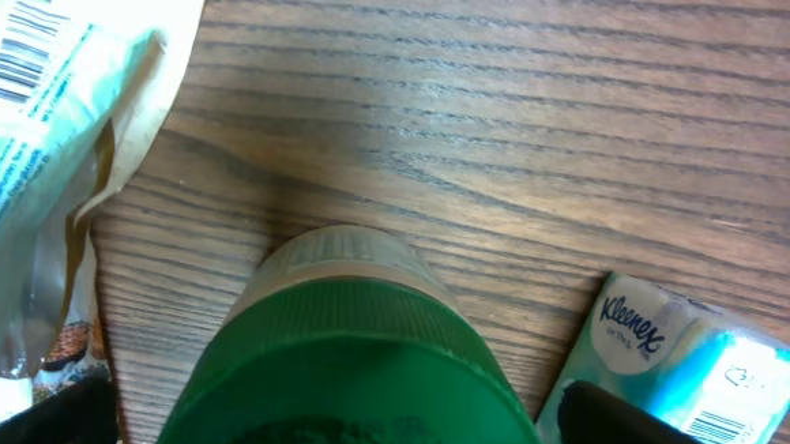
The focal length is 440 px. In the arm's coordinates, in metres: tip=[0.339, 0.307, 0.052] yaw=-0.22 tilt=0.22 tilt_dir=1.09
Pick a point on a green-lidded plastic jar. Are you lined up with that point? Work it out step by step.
Green-lidded plastic jar: pixel (349, 394)
Spot straight below the gripper: (340, 309)
Offset right in the image ≈ -0.001 m
Offset up in the image ≈ 0.020 m (measured in the arm's xy plane; from this camera angle, the point appears below the landing spot)
Image right, in the arm's axes = (cos(yaw), sin(yaw)) = (cos(-0.22), sin(-0.22)) = (0.976, -0.218)
Image up, in the arm's axes = (-sin(yaw), cos(yaw)) = (0.218, 0.976)
Move = offset right · image right + offset up · image up = -0.001 · (0.976, -0.218) + 0.020 · (0.218, 0.976) = (0.003, 0.020) m
Target = tip + move = (0.339, 0.307) + (0.003, 0.020) = (0.342, 0.327) m
Length of the move = √(0.003² + 0.020²) = 0.02022 m
Lined up (within 0.02 m)? 0.02022 ≥ 0.02, so no
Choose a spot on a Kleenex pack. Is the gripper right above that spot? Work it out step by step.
Kleenex pack: pixel (668, 349)
Spot straight below the gripper: (340, 309)
Offset right in the image ≈ 0.082 m
Offset up in the image ≈ 0.004 m
Image right, in the arm's axes = (cos(yaw), sin(yaw)) = (cos(-0.22), sin(-0.22)) = (0.976, -0.218)
Image up, in the arm's axes = (-sin(yaw), cos(yaw)) = (0.218, 0.976)
Move = offset right · image right + offset up · image up = 0.082 · (0.976, -0.218) + 0.004 · (0.218, 0.976) = (0.081, -0.014) m
Target = tip + move = (0.339, 0.307) + (0.081, -0.014) = (0.420, 0.293) m
Length of the move = √(0.081² + (-0.014)²) = 0.082 m
Lined up (within 0.02 m)? 0.082 ≥ 0.02, so no
